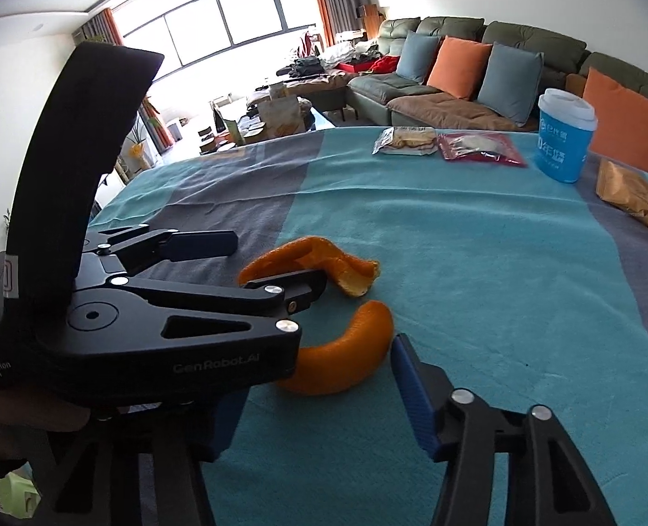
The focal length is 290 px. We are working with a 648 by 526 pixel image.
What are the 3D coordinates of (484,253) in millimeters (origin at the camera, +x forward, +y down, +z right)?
(151, -6, 95)

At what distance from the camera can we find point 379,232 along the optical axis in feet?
0.590

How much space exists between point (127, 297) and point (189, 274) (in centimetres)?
12.3

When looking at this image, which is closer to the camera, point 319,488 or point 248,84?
point 319,488

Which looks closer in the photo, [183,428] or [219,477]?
[183,428]

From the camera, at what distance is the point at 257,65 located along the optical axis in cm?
392.1

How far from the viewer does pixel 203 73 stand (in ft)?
12.331

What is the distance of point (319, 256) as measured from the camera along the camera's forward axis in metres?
0.152

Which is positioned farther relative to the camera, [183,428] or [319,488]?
[319,488]

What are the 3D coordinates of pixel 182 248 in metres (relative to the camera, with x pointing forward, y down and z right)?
(0.163, -0.010, -0.088)

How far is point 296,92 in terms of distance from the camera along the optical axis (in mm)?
1968

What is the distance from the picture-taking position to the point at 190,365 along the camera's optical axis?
63 mm

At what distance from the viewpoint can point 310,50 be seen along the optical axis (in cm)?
291.4

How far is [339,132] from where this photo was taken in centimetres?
29.9

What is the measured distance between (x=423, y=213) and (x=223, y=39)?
531.4cm

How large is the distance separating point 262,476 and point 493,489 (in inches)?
3.80

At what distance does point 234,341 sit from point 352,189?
0.568 feet
